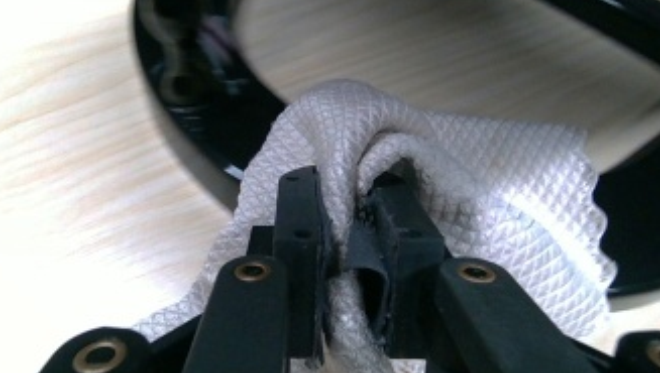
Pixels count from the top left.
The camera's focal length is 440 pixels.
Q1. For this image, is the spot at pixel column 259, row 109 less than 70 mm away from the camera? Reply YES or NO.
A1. NO

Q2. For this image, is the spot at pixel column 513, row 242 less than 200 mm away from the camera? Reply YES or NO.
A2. YES

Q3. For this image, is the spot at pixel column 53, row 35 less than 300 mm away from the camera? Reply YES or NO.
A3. YES

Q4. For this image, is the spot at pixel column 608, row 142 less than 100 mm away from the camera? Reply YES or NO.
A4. NO

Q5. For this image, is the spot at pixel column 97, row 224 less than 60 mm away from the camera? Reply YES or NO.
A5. NO

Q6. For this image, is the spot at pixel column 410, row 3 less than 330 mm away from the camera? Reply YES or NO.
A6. YES

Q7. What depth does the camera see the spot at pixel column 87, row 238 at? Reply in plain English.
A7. Roughly 123 mm.

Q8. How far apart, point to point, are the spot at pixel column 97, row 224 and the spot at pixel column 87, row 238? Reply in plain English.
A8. Around 5 mm.

